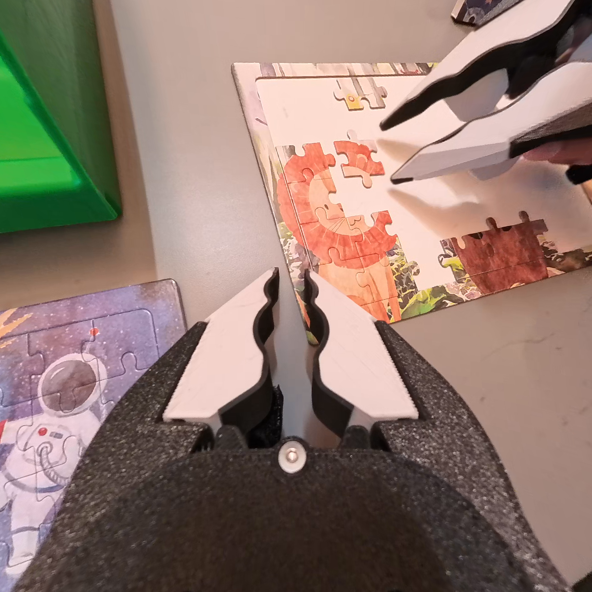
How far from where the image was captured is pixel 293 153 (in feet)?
0.59

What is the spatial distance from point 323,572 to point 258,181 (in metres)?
0.18

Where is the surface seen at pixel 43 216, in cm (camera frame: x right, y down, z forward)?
(-10.8, -3.4, 10.7)

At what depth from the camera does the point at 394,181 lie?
0.18m

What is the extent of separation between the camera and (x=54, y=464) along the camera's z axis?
0.361ft

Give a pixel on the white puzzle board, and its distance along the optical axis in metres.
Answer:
[320, 80], 0.201 metres

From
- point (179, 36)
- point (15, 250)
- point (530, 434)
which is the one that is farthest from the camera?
point (179, 36)

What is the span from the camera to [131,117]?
16.3cm

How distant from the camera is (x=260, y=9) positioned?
20.8cm

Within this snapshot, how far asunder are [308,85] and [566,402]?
0.978 ft

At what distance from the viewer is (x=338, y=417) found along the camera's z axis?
0.234 ft

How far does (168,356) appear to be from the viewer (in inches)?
3.12

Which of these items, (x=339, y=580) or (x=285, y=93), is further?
(x=285, y=93)

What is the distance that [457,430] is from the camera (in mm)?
60

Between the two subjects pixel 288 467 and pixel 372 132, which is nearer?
pixel 288 467

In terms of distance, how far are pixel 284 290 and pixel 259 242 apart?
0.04 metres

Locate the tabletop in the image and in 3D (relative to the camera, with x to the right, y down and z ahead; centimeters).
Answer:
(192, 128), at (-7.1, -11.5, 17.0)

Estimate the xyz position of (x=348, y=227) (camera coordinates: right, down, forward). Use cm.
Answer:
(3.6, -4.7, 17.2)

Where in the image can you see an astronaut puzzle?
(80,368)

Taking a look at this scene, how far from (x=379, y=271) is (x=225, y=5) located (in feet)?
0.82

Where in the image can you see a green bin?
(48, 144)
